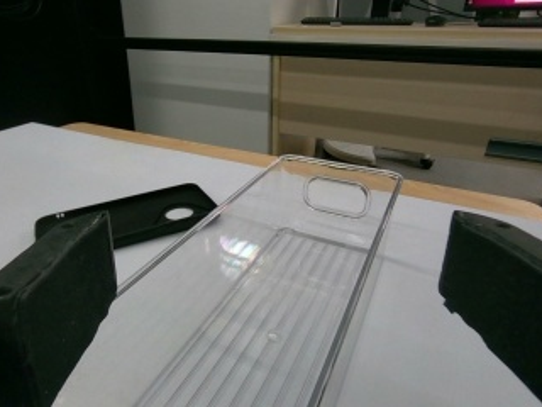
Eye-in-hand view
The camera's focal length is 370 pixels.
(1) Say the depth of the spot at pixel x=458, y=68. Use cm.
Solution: 124
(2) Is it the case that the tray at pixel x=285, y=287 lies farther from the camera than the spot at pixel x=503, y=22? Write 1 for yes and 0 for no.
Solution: 0
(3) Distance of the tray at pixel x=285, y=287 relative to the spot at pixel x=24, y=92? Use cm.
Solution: 150
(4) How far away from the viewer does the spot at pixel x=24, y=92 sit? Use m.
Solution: 1.33
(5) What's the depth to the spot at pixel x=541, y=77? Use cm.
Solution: 116
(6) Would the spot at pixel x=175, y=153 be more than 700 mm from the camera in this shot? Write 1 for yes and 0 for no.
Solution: 0
